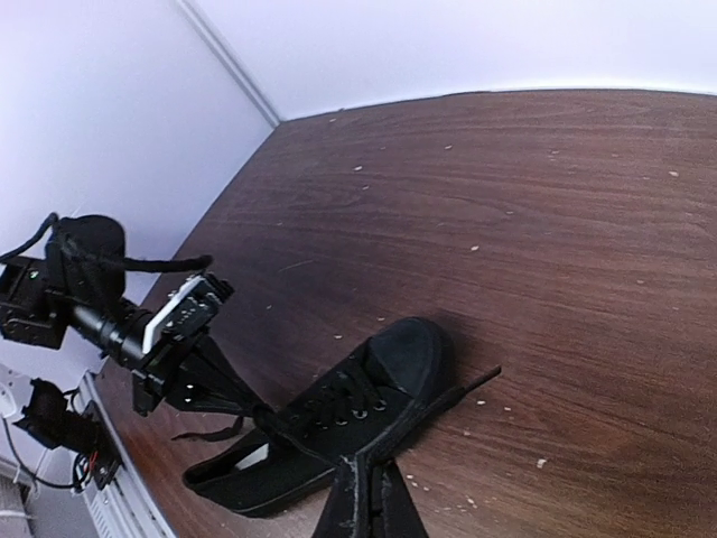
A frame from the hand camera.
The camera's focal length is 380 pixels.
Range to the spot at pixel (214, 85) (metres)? 0.743
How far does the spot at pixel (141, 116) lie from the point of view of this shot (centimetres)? 63.6
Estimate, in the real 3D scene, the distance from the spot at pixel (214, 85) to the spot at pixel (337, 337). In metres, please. 0.679
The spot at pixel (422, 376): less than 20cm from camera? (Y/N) N
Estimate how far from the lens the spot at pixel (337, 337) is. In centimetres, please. 37.3
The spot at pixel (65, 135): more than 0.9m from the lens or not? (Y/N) N
